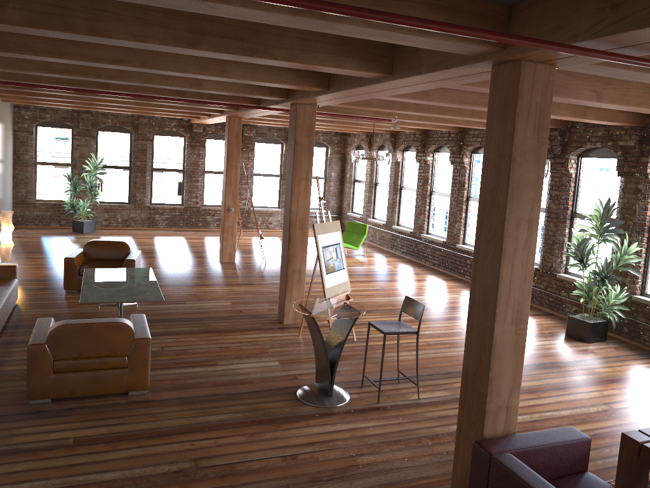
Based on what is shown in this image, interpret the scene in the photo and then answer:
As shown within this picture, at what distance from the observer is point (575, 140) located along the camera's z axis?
918cm

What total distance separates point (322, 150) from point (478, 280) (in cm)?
1426

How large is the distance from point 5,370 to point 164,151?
1098 centimetres

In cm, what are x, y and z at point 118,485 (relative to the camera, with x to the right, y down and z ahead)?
(-145, 188, 396)

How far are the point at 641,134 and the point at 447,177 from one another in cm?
523

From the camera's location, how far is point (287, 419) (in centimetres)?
513

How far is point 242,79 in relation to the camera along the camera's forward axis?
584 centimetres

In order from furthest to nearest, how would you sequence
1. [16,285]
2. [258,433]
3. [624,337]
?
[624,337], [16,285], [258,433]

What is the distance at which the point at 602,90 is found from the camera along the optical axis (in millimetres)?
5725

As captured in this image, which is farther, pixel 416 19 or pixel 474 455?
pixel 474 455

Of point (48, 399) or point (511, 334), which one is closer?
point (511, 334)

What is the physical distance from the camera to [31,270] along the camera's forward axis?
10.2 meters

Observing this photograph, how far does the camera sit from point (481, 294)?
3854 mm

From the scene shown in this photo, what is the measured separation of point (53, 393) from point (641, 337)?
24.9ft

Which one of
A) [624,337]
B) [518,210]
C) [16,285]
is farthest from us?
[624,337]

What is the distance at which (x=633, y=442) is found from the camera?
13.1 feet

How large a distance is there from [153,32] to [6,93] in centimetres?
759

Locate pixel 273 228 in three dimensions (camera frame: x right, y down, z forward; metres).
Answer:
(-1.60, 0.32, 17.39)

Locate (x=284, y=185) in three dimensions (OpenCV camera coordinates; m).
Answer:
(-1.25, -0.99, 17.40)

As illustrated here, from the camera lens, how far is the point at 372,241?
16.0m

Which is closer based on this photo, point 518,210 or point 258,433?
point 518,210

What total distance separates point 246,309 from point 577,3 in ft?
21.9

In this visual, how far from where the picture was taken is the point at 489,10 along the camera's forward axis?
3414mm
